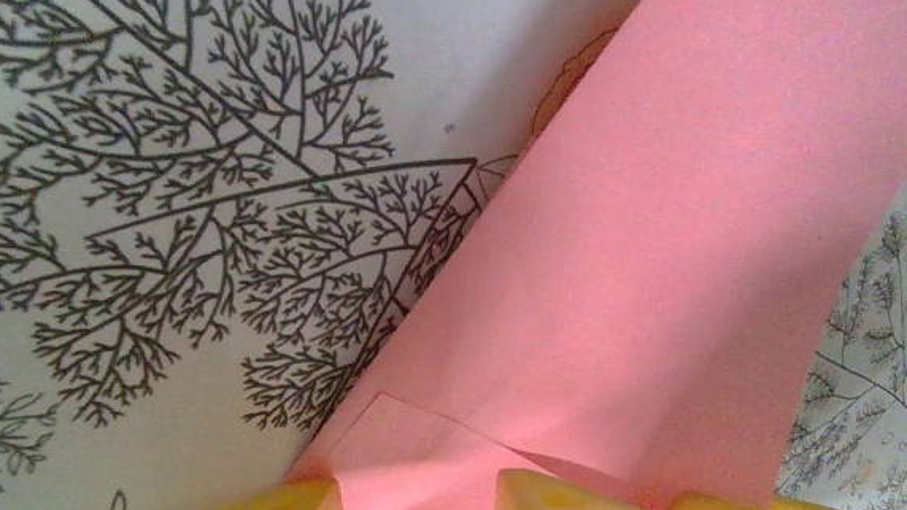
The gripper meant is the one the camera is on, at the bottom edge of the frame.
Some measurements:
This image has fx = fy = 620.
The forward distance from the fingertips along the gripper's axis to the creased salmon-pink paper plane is 22 millimetres.
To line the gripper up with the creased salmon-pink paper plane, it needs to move 35 millimetres right.
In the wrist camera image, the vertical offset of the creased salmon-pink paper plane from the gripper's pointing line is 18 millimetres up.
